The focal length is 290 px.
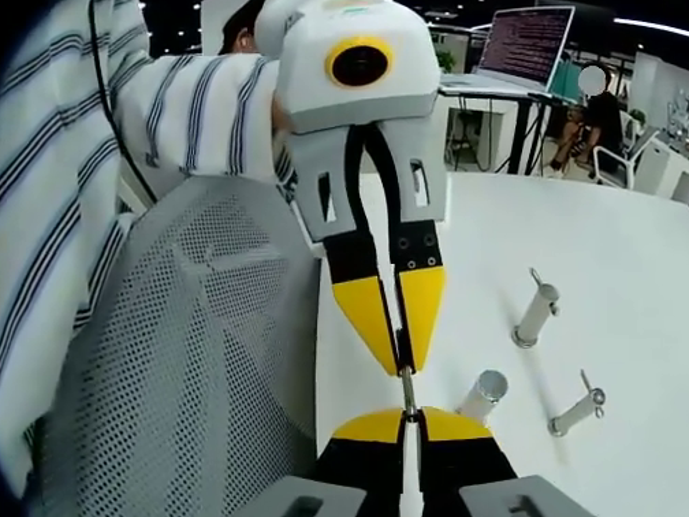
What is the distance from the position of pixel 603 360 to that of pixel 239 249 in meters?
0.37

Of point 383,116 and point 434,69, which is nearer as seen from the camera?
point 434,69

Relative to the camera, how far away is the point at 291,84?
10.7 cm

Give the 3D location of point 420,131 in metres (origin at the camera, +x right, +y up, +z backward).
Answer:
(0.036, 0.065, -0.135)

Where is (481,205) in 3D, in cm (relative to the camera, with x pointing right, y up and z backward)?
(20.7, 8.4, -40.3)

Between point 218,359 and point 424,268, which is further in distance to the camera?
point 218,359

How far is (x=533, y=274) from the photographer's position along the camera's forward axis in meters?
0.21

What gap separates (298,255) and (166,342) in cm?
18.6

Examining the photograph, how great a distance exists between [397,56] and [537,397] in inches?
9.86

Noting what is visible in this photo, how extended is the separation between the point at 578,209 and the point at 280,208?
1.602ft

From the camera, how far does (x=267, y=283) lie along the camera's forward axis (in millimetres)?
272

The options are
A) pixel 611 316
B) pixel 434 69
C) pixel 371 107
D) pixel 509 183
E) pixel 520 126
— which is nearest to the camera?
pixel 434 69

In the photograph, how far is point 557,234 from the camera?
33.6cm

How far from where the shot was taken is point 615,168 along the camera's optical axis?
1.29 m

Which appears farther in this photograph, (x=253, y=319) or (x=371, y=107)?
(x=253, y=319)

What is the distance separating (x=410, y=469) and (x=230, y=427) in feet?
0.43

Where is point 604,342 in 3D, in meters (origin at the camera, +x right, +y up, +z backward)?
(0.260, -0.082, -0.195)

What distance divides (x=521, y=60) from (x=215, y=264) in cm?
74.7

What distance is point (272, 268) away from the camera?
0.29m

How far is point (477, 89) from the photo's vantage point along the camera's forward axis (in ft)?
1.44

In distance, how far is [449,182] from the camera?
0.47 metres

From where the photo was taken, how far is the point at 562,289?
0.850ft

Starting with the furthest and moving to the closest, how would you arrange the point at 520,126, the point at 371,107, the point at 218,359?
the point at 520,126
the point at 218,359
the point at 371,107
